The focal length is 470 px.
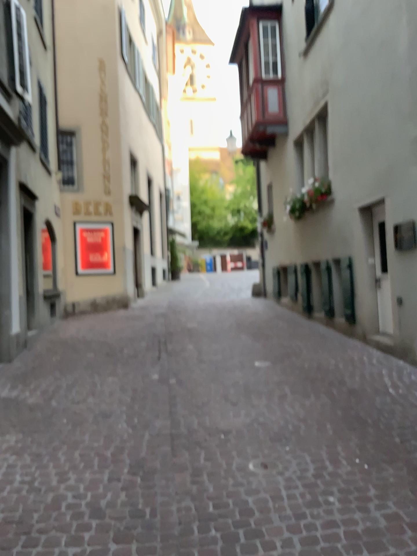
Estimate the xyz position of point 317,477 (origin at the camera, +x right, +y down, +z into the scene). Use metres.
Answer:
(0.66, 1.23, 2.86)

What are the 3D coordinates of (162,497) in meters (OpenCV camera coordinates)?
(-0.27, 1.29, 2.74)

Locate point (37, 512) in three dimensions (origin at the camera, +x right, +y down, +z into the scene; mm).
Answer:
(-950, 1301, 2582)

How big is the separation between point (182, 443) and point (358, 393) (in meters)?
1.79

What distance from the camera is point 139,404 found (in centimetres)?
437

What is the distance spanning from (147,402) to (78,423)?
74cm

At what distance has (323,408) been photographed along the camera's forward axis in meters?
4.04

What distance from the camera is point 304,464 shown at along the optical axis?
304 cm

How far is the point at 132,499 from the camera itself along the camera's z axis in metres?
2.73

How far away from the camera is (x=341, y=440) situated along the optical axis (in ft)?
11.1

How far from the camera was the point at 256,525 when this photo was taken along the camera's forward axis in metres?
2.43

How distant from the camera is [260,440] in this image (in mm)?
3471

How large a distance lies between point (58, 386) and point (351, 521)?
10.9ft

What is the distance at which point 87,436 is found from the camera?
143 inches

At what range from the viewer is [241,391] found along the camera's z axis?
4.64 m
